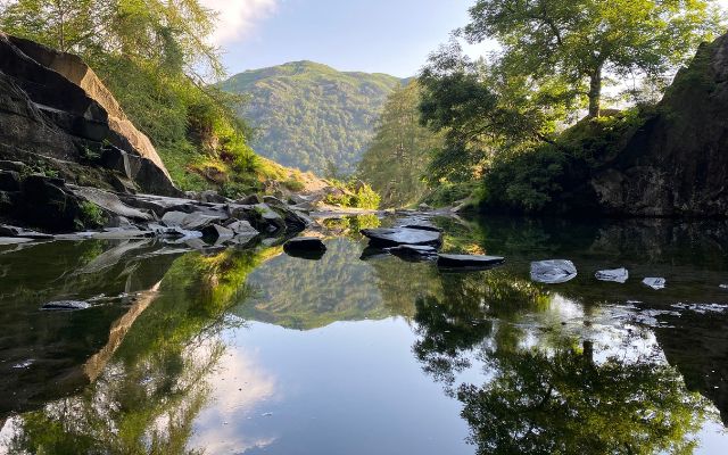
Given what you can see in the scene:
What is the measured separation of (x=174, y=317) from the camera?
3789 millimetres

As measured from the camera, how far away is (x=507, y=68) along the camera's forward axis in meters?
22.3

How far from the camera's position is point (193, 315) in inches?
155

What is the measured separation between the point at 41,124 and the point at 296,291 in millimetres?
10691

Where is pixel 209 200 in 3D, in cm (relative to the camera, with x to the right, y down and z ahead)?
(-571, -99, 1698)

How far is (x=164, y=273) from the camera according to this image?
5859mm

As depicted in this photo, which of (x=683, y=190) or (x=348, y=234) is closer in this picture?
(x=348, y=234)

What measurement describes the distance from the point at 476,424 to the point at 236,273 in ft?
15.5

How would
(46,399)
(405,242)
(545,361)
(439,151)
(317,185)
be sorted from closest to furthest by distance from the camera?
1. (46,399)
2. (545,361)
3. (405,242)
4. (439,151)
5. (317,185)

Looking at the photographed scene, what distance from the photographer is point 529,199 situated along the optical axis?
20.2 m

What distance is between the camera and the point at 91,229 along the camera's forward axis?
1034cm

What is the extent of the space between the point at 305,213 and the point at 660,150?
16.1 metres

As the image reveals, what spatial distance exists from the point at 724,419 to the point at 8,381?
356 centimetres

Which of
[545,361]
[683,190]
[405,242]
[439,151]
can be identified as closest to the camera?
[545,361]

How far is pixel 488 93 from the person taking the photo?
21.2 metres

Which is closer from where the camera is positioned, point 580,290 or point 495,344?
point 495,344

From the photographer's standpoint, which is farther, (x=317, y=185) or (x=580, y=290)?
(x=317, y=185)

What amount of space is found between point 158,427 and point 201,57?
92.7ft

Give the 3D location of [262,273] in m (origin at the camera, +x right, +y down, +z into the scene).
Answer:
(-1.42, 0.64, 6.40)

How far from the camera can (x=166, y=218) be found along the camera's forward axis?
12.3 m

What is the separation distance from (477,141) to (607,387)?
21.1 meters

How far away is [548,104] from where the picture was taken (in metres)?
21.1

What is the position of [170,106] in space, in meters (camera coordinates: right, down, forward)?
(-10.47, -6.54, 24.73)
